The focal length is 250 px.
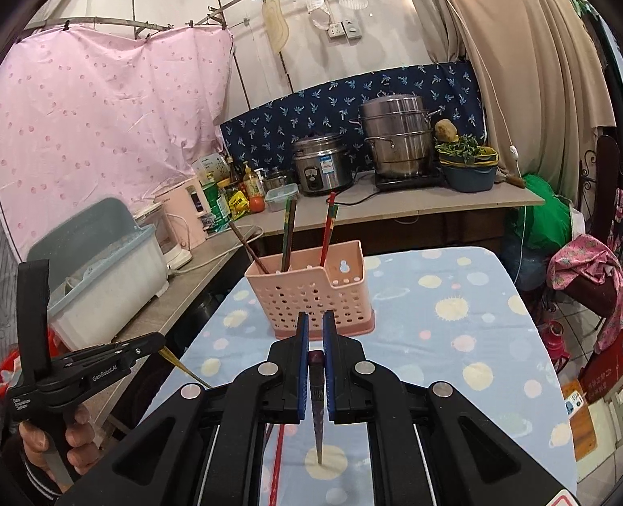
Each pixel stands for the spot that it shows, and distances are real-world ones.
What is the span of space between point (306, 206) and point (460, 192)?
60.4cm

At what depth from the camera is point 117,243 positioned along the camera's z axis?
0.627 meters

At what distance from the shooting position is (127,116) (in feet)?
2.233

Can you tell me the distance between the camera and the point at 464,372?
0.267 meters

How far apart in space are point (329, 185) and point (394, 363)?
0.854m

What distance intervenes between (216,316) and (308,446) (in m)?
0.397

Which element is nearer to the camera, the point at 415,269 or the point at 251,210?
the point at 415,269

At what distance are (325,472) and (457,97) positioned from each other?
1369 millimetres

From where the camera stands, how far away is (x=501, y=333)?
0.291 m

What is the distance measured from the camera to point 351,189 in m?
1.060

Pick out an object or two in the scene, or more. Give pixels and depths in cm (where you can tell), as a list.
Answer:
- chopstick (318, 407)
- pink holder (310, 291): 37.1 cm

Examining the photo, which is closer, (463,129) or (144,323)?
(144,323)

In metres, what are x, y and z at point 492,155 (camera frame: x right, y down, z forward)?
(0.610, -0.337, 0.636)

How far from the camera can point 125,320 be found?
0.471m

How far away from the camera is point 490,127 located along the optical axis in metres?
0.835

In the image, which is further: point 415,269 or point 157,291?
point 157,291

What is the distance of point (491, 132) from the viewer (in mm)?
840

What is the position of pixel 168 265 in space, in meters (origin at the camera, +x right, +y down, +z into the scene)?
(-0.441, 0.037, 0.679)
